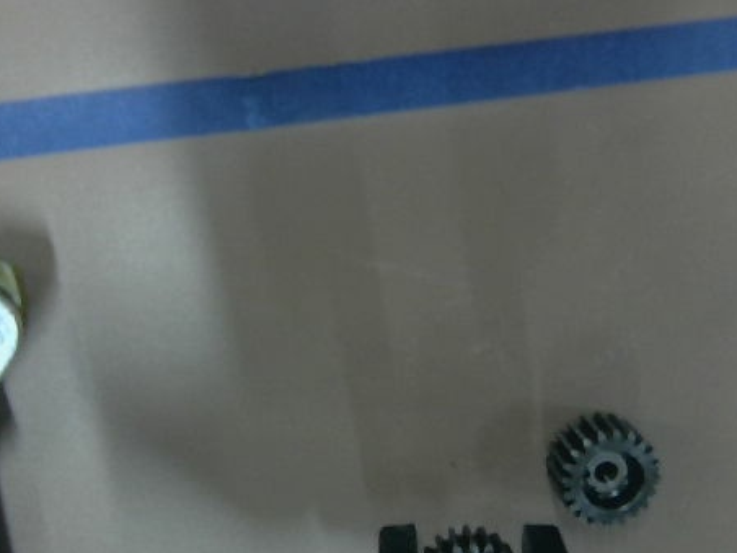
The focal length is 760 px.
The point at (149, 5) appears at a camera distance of 5.6 inches.
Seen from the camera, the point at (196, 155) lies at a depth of 5.9 inches.
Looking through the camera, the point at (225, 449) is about 6.5 inches away.
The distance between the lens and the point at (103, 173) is 5.9 inches.
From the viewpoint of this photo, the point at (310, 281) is 6.2 inches away.
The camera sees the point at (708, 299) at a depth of 6.4 inches.
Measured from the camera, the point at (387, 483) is 6.6 inches away.
